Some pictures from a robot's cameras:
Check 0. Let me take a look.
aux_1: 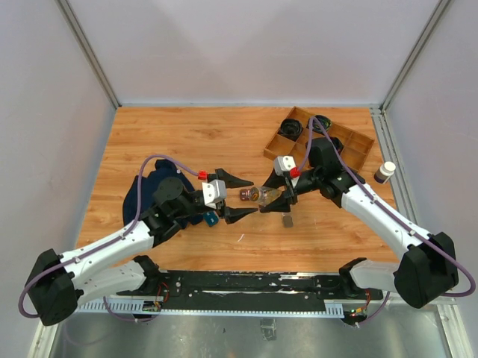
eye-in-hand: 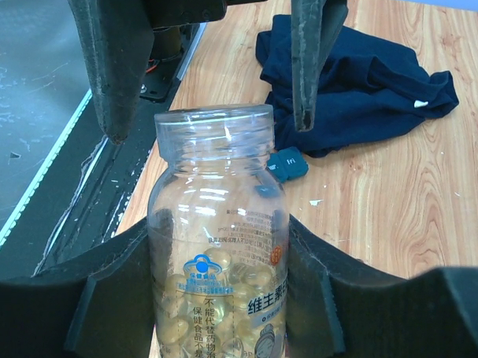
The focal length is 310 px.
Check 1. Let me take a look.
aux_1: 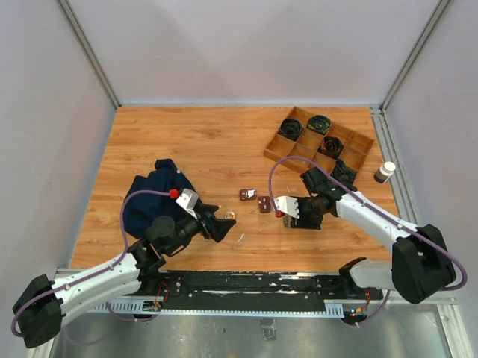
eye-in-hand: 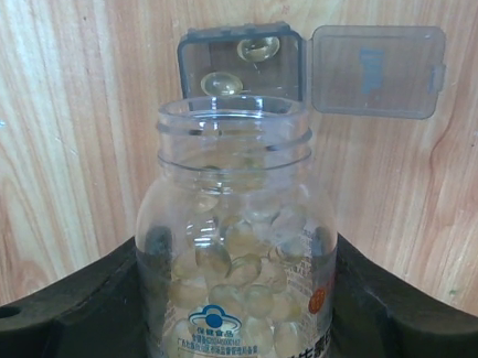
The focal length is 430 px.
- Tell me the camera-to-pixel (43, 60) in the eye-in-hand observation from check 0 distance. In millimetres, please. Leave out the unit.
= 483
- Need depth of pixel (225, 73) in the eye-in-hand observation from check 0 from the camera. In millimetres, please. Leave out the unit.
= 490
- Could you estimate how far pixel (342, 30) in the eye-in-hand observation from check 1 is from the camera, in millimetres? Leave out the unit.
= 151
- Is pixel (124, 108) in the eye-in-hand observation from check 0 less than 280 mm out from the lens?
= yes
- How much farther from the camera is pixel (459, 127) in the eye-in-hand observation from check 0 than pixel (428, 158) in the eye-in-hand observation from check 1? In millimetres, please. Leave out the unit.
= 275
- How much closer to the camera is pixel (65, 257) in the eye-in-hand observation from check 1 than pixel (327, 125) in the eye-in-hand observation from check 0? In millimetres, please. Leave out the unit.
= 198
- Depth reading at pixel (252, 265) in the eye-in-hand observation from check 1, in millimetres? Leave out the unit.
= 91
